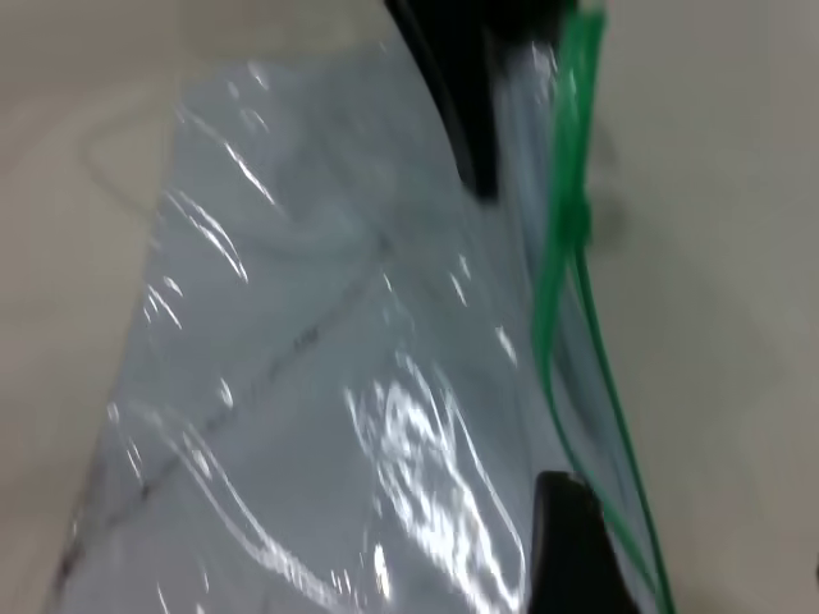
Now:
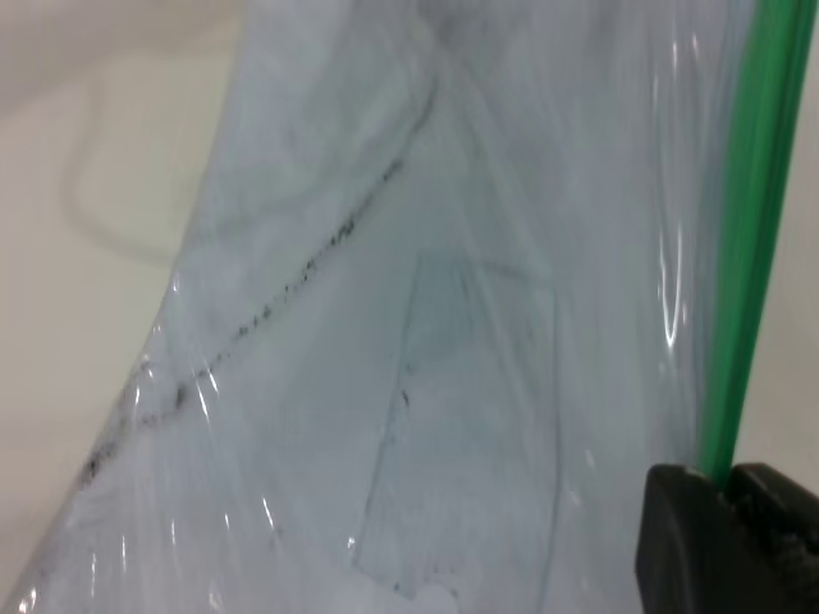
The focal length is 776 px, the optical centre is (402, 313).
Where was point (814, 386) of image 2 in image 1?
[726, 422]
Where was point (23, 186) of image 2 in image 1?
[77, 156]
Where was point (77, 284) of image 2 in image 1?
[119, 252]
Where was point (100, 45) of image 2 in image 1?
[157, 37]
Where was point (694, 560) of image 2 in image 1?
on the gripper
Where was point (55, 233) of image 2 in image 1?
[103, 203]
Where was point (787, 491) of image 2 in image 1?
on the gripper
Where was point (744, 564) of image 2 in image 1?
on the gripper
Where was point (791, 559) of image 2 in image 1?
on the gripper
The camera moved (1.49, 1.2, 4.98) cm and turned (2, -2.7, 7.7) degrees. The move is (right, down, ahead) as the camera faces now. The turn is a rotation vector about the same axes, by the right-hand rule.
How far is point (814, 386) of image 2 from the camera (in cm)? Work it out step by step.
In image 1: (726, 422)
Lens distortion: small
Without the rotation = (726, 422) rotated by (-2, 2.7, -7.7) degrees = (785, 404)
Shift in x = 785 - 814 = -29 px
Pixels from centre = 785 - 402 = 383 px
Depth = (focal length × move right - pixels from centre × move ahead) / shift = (776 × 1.49 - 383 × 4.98) / (-29) = (1156.24 - 1907.34) / (-29) = -751.1 / (-29) = 25.9 cm
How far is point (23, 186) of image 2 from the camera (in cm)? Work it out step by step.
In image 1: (77, 156)
Lens distortion: small
Without the rotation = (77, 156) rotated by (-2, 2.7, -7.7) degrees = (105, 228)
Shift in x = 105 - 23 = 82 px
Pixels from centre = 105 - 402 = -297 px
Depth = (focal length × move right - pixels from centre × move ahead) / shift = (776 × 1.49 - (-297) × 4.98) / 82 = (1156.24 - (-1479.06)) / 82 = 2635.3 / 82 = 32.1 cm
